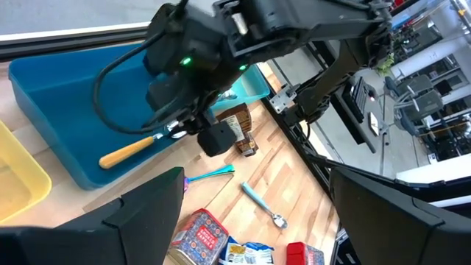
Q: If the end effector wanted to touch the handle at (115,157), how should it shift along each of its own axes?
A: Left by 8 inches, down by 4 inches, forward by 9 inches
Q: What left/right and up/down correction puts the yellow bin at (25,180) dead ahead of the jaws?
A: Left by 11 inches, down by 4 inches
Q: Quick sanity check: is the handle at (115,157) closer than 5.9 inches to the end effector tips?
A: No
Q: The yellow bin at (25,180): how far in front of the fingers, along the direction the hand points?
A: 6 inches
